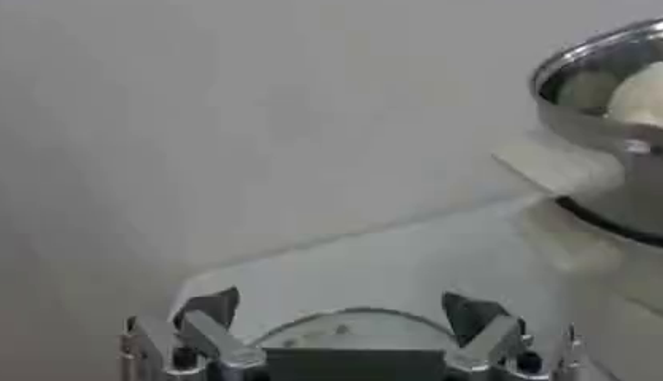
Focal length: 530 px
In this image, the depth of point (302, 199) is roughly 0.709m.
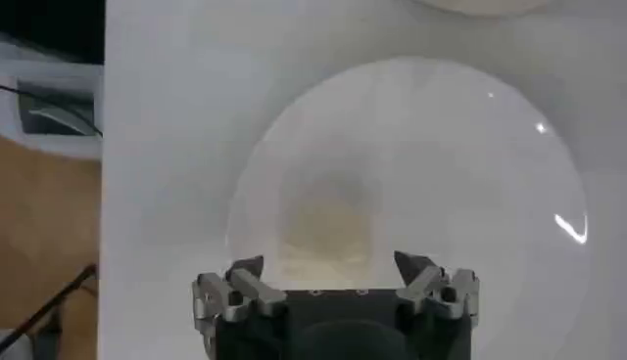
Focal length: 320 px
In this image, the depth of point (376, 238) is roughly 0.281m.
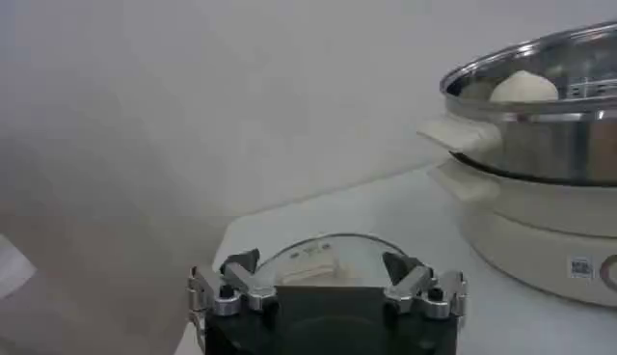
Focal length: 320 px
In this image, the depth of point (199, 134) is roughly 0.674m.
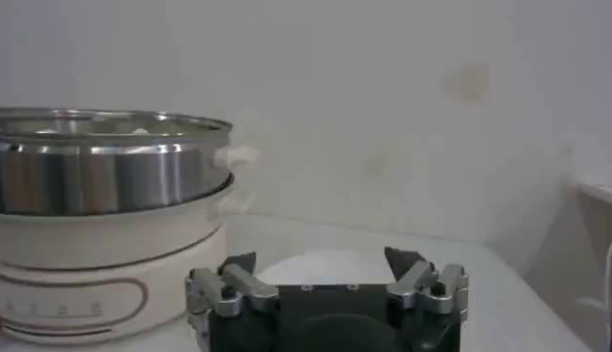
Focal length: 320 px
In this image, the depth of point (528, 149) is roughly 0.600m.
